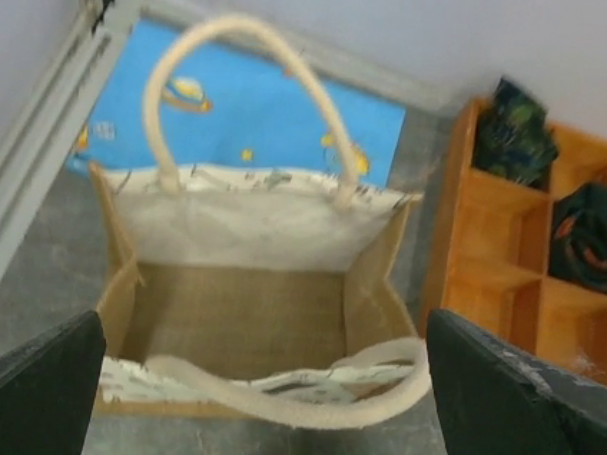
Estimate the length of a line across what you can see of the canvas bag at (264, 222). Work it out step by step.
True span ≈ 19.3 cm
Endpoints: (107, 228), (407, 217)
Span in pixels = √((407 − 107)² + (228 − 217)²) = 300 px
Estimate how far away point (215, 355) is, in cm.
46.2
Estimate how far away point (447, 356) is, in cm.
13.2
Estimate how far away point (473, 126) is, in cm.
53.7
